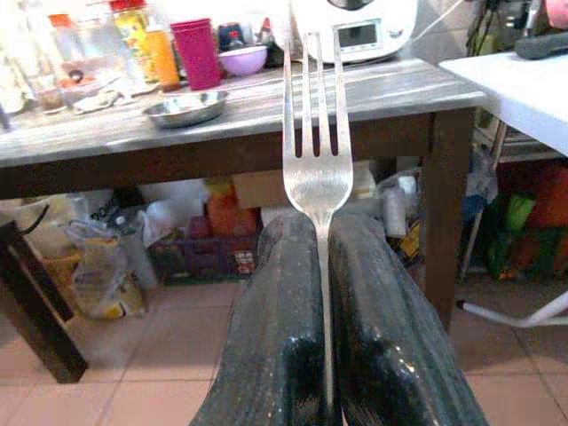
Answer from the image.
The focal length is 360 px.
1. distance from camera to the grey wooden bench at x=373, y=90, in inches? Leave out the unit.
25
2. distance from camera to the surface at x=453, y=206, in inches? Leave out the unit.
25
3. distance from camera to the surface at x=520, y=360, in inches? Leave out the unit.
35
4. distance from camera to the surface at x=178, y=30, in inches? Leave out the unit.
33
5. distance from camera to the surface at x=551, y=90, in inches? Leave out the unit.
20
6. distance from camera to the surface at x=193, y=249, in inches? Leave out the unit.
50
